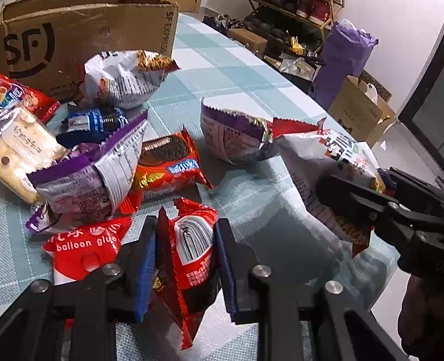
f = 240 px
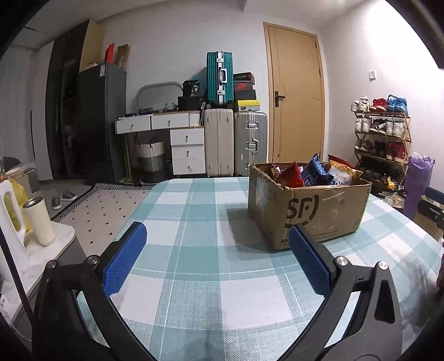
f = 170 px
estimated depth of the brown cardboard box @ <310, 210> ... 0.21 meters
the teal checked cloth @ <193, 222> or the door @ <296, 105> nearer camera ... The teal checked cloth
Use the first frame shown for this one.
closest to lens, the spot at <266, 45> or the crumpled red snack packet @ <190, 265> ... The crumpled red snack packet @ <190, 265>
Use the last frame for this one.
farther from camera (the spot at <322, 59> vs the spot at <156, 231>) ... The spot at <322, 59>
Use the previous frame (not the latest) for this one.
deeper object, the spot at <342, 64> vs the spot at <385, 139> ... The spot at <385, 139>
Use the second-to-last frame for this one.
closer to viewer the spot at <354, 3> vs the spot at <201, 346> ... The spot at <201, 346>
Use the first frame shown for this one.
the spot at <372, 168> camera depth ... 0.14 meters
